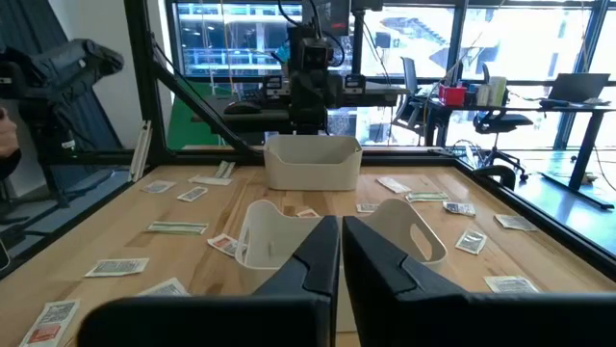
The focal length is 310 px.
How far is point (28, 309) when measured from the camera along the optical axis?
1.033 ft

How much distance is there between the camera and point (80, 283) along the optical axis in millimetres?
352

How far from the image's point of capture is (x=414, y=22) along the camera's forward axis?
3417 mm

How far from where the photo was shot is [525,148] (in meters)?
3.61

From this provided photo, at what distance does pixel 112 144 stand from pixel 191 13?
66.83 inches

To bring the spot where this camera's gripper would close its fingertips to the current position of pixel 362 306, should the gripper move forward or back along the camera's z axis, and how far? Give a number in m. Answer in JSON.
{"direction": "back", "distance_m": 0.031}

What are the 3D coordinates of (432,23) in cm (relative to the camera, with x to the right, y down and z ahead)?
(131.5, -167.2, 341.8)

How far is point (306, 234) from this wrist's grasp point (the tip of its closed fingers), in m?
0.29

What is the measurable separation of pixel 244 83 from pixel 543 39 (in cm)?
338.7

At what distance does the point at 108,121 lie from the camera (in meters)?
3.42

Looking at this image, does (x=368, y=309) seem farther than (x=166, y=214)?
No

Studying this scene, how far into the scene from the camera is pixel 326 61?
0.54 metres

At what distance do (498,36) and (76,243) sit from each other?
4.17m

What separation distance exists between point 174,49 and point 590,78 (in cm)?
398.1

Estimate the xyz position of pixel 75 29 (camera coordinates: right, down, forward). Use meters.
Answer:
(-2.390, -1.459, 3.087)

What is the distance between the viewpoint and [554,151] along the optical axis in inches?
141.13

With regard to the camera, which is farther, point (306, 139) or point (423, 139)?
point (423, 139)

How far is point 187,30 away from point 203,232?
367.6cm

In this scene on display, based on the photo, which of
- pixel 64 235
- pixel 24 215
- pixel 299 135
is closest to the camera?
pixel 64 235

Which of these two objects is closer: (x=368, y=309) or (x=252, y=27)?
(x=368, y=309)

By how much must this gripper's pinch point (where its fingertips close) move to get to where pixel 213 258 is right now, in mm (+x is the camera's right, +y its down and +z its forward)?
(-141, 90, 295)

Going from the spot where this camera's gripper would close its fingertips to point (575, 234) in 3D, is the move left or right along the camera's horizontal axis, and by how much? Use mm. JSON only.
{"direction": "right", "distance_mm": 363}

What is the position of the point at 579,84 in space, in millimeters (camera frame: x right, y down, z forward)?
(2179, -742, 2521)

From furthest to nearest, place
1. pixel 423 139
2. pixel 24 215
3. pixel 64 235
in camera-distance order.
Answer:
pixel 423 139 > pixel 24 215 > pixel 64 235

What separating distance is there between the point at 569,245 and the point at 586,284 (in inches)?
3.39

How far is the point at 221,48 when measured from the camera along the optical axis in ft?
11.56

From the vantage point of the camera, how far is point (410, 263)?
0.227 feet
